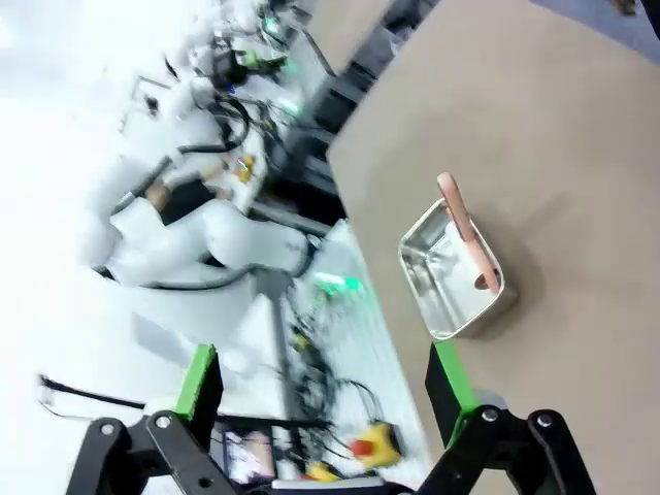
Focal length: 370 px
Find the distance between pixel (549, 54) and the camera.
~0.45 metres
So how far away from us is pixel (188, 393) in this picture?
~0.10 metres
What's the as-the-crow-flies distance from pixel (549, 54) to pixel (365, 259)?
~0.51 metres
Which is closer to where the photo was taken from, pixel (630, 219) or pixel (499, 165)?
pixel (630, 219)
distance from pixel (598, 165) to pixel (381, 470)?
~0.71 metres
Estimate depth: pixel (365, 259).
~0.73 metres
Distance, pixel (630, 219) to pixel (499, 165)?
~0.22 metres
